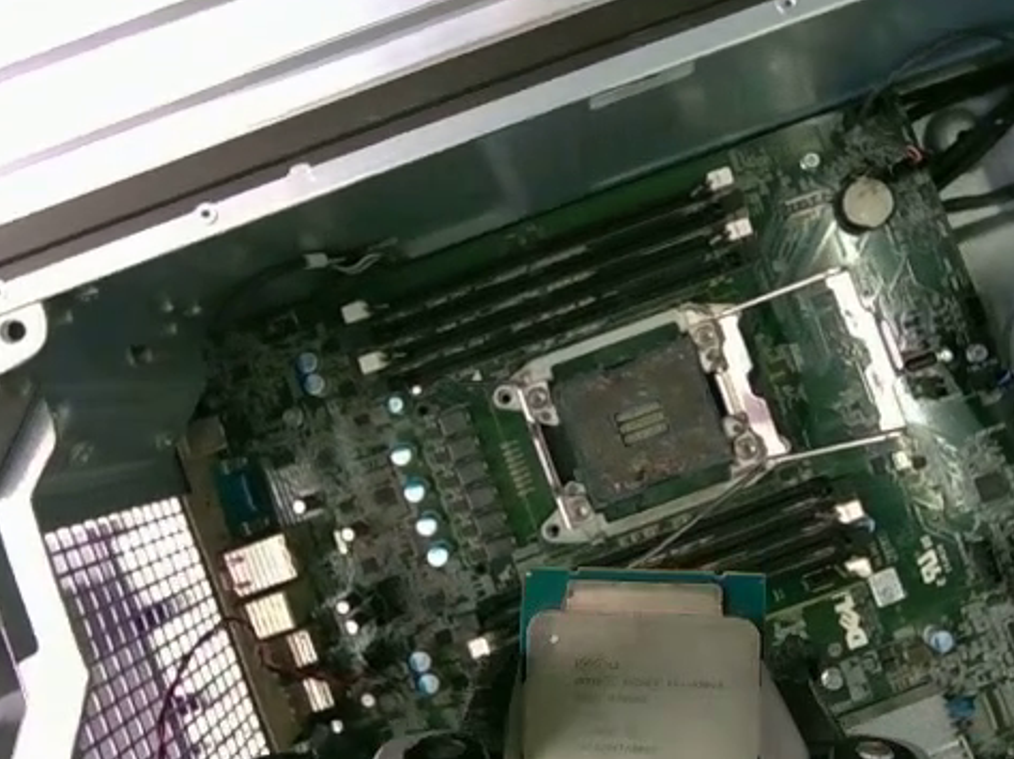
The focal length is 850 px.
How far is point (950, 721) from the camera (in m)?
0.33
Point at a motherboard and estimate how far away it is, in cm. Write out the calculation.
Location: (719, 364)
Edges: (261, 650), (999, 432)
Apparent size = sqrt((999 - 261)^2 + (650 - 432)^2) = 770 px
Actual size ≈ 29.8 cm
Distance from the camera = focal length * actual size / apparent size = 850 * 29.8 / 770 = 32.9 cm
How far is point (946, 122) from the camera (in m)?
0.36
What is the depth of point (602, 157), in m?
0.29
